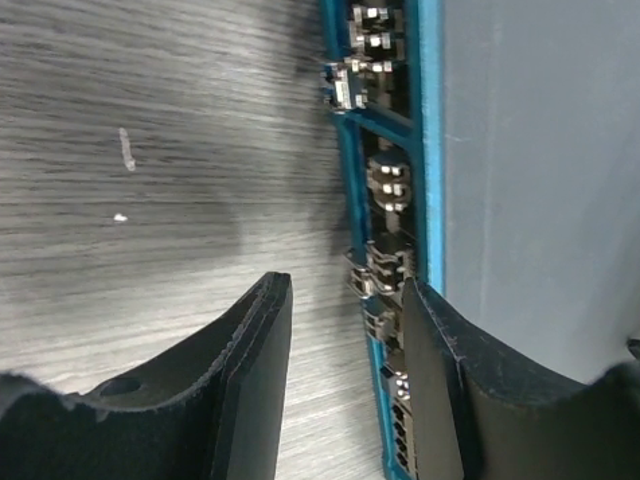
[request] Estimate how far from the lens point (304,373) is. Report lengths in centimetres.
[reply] 20.7 cm
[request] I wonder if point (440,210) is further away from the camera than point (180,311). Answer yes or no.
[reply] no
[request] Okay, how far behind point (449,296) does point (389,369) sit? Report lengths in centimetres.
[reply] 2.7 cm
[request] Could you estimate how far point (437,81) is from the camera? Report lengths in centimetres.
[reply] 11.2 cm
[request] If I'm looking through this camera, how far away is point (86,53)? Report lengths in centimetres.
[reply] 11.2 cm
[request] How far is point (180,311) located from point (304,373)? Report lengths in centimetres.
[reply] 6.7 cm
